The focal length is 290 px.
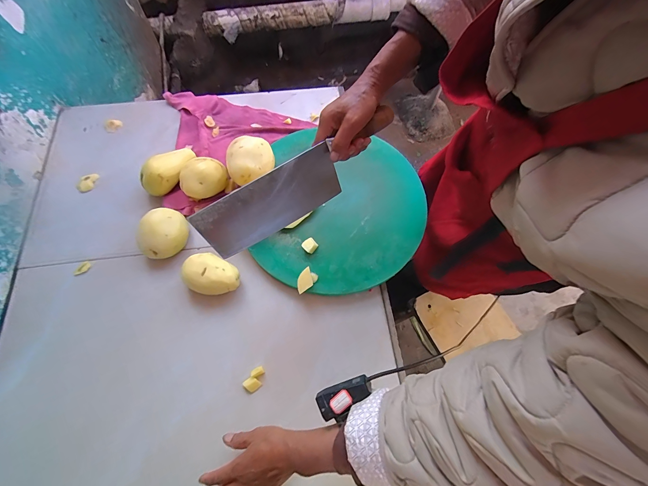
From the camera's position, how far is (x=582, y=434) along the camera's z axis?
16.7cm

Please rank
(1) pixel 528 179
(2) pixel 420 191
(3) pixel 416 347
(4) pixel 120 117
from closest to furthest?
(1) pixel 528 179 → (2) pixel 420 191 → (4) pixel 120 117 → (3) pixel 416 347

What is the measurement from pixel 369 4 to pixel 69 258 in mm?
1701

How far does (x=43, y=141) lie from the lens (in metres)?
0.701

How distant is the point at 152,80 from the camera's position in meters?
1.318

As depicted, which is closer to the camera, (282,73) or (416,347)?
(416,347)

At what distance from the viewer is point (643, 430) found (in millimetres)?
146

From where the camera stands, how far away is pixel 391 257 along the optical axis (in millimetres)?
591

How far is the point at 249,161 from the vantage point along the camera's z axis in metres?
0.591

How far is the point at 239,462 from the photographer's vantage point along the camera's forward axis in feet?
1.343

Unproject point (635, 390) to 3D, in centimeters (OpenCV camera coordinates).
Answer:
(15.8, 7.5, 14.6)

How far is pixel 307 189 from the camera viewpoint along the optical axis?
0.466 m

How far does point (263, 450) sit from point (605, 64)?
1.686 ft

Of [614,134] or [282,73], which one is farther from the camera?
[282,73]

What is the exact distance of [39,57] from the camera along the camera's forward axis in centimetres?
72.4

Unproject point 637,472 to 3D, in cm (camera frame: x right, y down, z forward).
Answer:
(16.4, 12.0, 15.1)

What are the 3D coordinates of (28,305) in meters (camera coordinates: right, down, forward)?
(-0.583, 0.123, 0.569)

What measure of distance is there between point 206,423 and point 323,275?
33.1 centimetres

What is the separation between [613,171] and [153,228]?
64.4cm

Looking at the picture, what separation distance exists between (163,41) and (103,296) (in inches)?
56.33

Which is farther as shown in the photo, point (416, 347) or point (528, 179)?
point (416, 347)

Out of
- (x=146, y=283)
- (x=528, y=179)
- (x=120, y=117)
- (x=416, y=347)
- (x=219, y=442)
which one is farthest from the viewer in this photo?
(x=416, y=347)

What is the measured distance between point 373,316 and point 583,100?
46.4 centimetres
